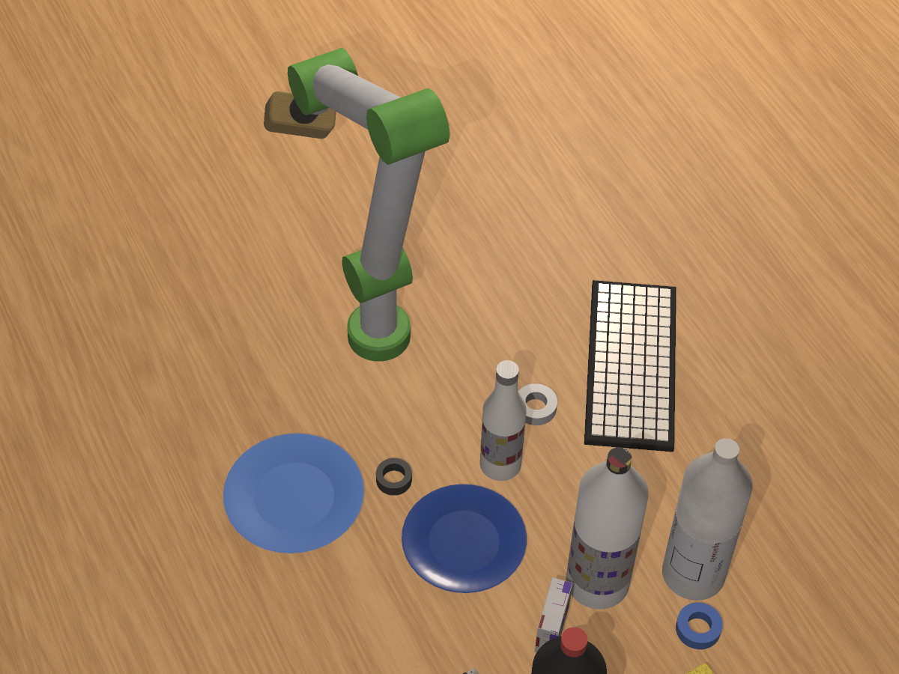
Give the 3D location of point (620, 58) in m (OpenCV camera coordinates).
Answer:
(0.299, -0.487, 2.943)

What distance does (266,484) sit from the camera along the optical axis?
94.51 inches

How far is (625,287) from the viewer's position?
102.81 inches

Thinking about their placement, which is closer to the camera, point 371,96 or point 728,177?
point 371,96

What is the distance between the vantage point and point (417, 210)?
272.3cm

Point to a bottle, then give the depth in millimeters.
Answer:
(707,523), 2145 millimeters

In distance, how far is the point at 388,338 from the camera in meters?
2.522

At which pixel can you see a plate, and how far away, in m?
(293, 493), 2.393 m

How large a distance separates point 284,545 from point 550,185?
792 millimetres

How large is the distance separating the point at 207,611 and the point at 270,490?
7.98 inches

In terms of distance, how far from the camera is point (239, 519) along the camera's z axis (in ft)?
7.727

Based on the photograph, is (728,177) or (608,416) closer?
(608,416)

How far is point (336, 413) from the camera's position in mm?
2481

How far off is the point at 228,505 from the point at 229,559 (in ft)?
0.256

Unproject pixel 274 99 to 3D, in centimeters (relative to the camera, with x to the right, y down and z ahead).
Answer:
(-25.7, -34.8, 248.0)

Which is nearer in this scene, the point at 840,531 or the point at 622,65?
the point at 840,531

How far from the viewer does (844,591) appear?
231.6cm

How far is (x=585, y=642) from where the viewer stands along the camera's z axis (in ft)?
6.302

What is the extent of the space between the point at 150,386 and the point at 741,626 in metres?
0.923
